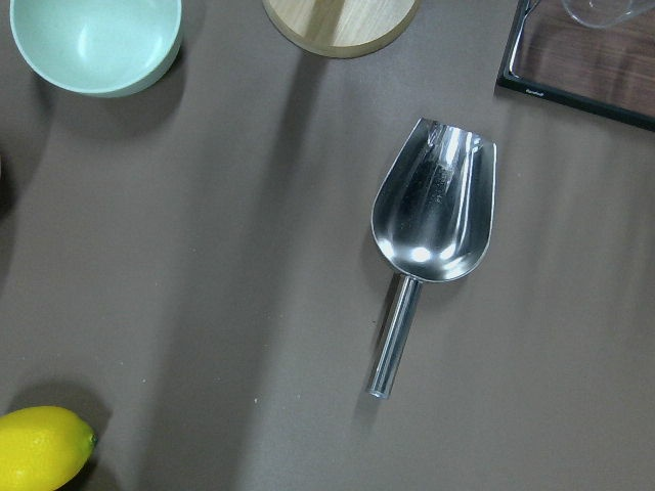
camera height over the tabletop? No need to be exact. 412mm
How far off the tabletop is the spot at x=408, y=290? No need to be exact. 45mm
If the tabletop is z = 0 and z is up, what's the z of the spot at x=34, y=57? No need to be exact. 49mm
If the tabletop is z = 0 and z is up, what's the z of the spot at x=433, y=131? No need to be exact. 18mm
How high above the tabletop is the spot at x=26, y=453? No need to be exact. 57mm
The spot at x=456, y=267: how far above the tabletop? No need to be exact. 41mm
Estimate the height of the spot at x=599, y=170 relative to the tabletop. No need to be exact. 0mm
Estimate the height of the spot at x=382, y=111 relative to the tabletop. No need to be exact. 0mm
